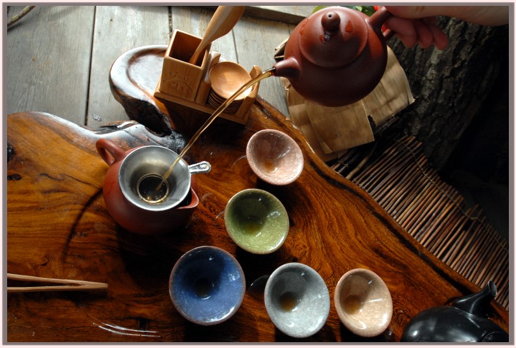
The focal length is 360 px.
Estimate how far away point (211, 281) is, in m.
0.37
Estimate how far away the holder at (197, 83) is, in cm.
48.5
